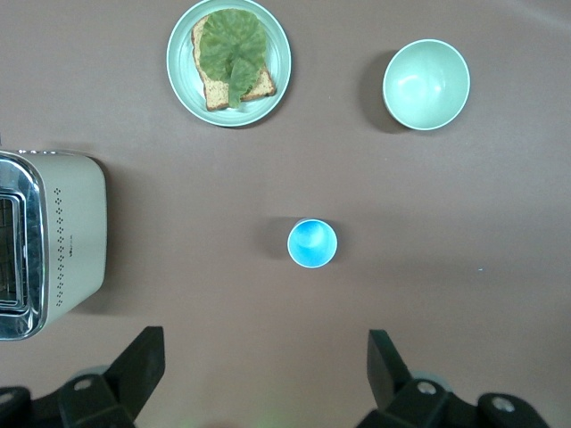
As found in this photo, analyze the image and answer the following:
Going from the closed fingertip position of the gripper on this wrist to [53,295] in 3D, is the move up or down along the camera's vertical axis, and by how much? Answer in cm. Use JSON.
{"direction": "down", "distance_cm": 4.5}

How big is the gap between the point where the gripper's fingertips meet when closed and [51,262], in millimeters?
424

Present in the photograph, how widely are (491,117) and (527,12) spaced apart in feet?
0.56

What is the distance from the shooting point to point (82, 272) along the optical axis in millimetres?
535

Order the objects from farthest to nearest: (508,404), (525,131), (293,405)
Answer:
(293,405) → (525,131) → (508,404)

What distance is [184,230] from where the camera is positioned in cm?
61.7

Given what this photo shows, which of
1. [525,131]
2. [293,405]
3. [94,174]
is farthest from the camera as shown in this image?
[293,405]

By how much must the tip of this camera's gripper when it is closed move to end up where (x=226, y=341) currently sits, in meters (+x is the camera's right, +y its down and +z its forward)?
(-0.107, 0.171, 0.489)

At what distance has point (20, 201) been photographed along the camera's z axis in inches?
16.84

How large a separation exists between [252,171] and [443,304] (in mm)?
432

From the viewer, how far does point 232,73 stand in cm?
54.0

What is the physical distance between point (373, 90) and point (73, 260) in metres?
0.54

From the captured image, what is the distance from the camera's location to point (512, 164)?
1.990 feet

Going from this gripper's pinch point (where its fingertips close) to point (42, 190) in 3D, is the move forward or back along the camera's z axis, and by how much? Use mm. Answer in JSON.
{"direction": "forward", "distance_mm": 268}

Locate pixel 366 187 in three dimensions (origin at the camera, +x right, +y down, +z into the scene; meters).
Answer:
(0.137, -0.053, 0.610)

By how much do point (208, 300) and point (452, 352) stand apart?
47.9cm

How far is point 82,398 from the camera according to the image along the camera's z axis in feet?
0.32

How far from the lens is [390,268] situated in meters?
0.64

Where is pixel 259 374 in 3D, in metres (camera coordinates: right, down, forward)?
(-0.056, 0.302, 0.665)

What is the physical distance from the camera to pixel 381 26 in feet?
1.86

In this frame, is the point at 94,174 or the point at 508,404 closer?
the point at 508,404

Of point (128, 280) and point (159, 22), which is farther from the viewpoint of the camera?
point (128, 280)

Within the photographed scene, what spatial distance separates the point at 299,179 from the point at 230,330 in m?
0.31

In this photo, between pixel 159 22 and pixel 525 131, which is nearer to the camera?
pixel 159 22

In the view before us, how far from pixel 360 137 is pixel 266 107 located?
0.555ft

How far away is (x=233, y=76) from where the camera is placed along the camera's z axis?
540mm

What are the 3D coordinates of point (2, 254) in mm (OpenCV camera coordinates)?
(-368, 47, 441)
